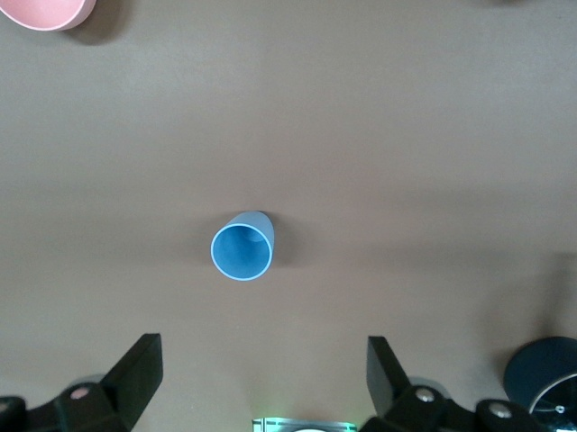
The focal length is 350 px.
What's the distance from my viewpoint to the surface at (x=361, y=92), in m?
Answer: 0.476 m
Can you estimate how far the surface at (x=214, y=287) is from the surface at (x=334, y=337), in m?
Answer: 0.220 m
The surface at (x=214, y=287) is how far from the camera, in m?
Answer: 0.579 m
